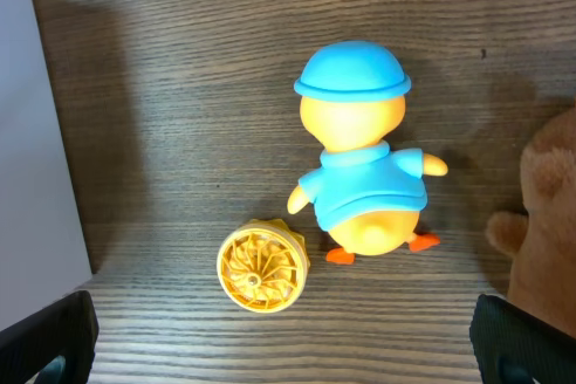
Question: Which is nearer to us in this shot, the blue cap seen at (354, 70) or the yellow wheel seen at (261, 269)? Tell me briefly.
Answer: the blue cap

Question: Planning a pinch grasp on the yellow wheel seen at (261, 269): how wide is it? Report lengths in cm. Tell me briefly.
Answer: 5.2 cm wide.

